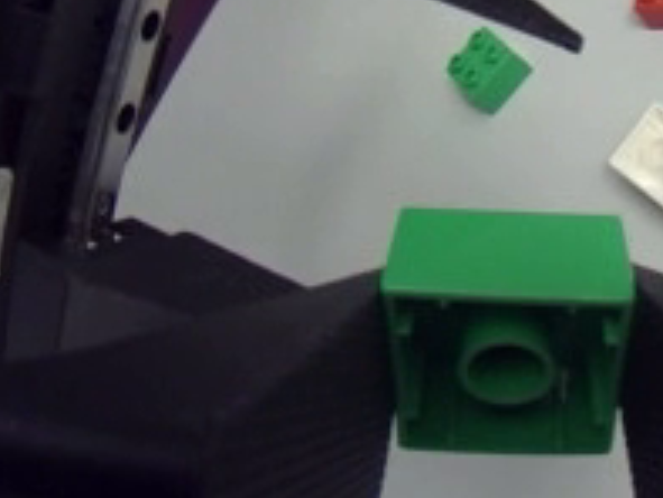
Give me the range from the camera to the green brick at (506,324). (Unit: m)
I'd estimate 0.100 metres.
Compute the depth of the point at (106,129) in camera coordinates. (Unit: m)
It's about 0.150 metres away.
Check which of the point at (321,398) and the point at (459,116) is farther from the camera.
The point at (459,116) is deeper.
